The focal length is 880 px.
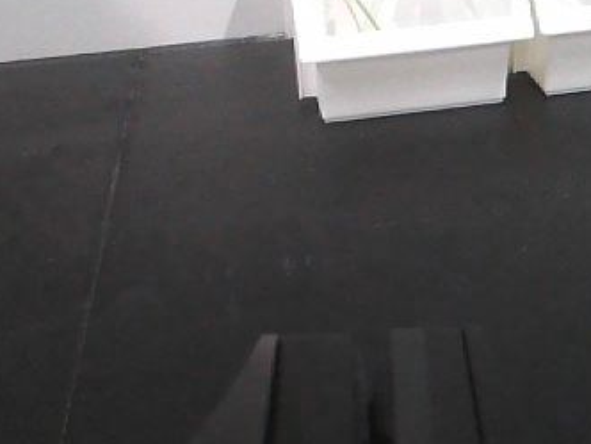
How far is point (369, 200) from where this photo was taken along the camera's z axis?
1.664ft

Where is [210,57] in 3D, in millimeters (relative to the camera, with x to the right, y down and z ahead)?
(-72, -138, 741)

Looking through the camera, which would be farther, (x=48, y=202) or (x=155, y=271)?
(x=48, y=202)

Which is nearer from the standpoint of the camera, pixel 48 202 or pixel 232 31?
pixel 48 202

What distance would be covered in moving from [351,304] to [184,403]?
0.307ft

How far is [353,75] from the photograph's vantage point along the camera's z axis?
581mm

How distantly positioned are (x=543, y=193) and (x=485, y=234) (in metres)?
0.05

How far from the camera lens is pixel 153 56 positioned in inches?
29.96

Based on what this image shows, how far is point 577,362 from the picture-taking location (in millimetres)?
369

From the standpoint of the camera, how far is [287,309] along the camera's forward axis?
1.395 feet

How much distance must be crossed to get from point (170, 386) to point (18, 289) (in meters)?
0.12

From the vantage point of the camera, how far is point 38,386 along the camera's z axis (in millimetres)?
396

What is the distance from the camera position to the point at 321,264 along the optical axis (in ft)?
1.49

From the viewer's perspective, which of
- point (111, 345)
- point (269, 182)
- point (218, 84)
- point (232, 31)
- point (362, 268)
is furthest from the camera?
point (232, 31)

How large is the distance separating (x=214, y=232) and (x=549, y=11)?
265 millimetres

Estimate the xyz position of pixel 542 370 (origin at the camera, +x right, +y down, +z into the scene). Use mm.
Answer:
(104, 63, 369)

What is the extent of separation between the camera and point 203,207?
0.52 metres

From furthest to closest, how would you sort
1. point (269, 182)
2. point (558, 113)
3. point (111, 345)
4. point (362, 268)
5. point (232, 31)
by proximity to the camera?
1. point (232, 31)
2. point (558, 113)
3. point (269, 182)
4. point (362, 268)
5. point (111, 345)

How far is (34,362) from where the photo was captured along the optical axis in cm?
41.1

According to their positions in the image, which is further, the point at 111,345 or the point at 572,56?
the point at 572,56

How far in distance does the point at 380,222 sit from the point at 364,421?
39.3 centimetres

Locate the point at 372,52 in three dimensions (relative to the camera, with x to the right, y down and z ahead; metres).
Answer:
(0.049, -0.108, 0.554)

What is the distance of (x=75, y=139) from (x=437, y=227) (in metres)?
0.28
